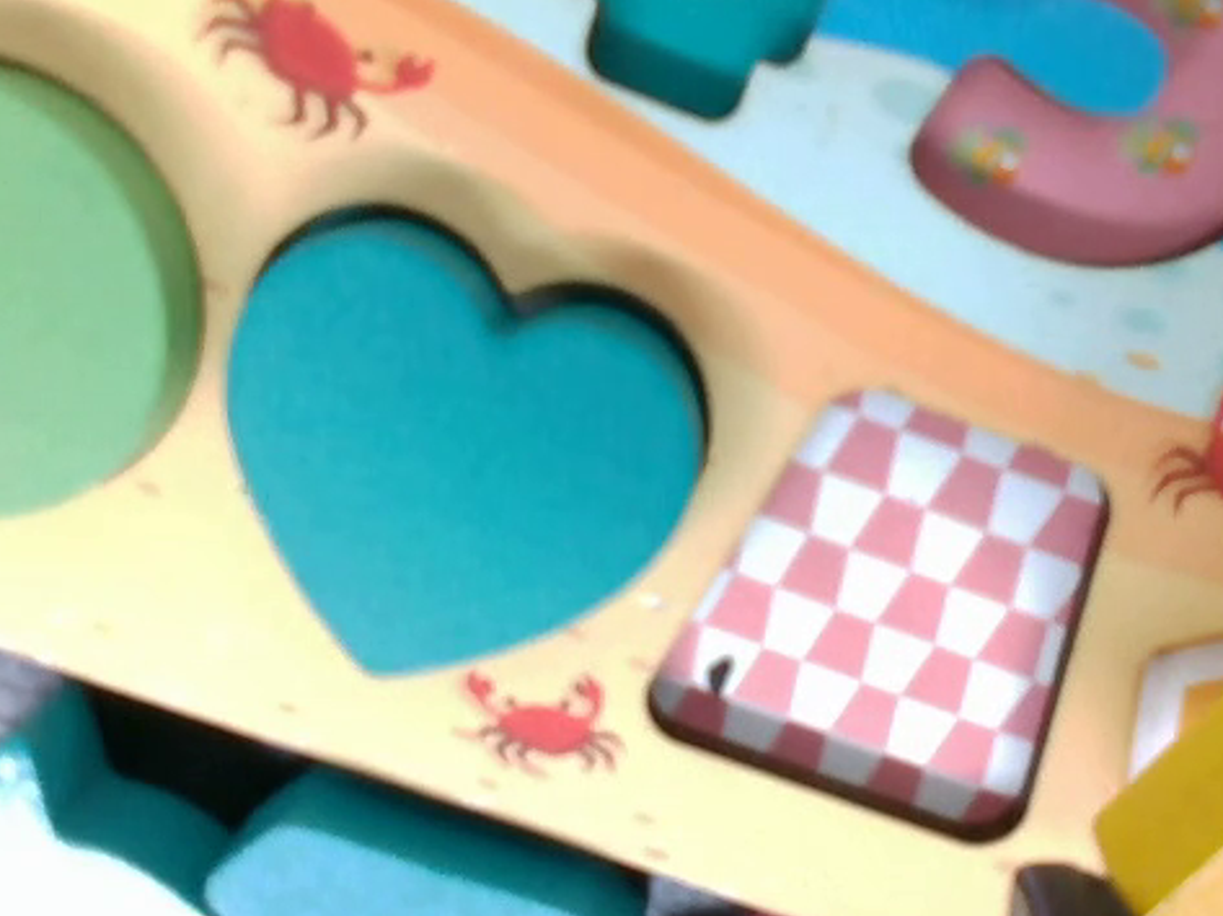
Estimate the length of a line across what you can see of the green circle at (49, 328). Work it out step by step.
Actual span: about 3.2 cm
Edges: (49, 81), (49, 503)
Span in pixels = 503 - 81 = 422 px
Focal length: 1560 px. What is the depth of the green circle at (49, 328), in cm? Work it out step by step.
Distance from the camera = focal length * actual span / span in pixels = 1560 * 3.2 / 422 = 11.8 cm
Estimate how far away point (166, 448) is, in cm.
12.6
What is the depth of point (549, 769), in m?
0.14
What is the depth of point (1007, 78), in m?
0.12
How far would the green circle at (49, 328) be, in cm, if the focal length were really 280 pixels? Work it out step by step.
Distance from the camera = focal length * actual span / span in pixels = 280 * 3.2 / 422 = 2.1 cm
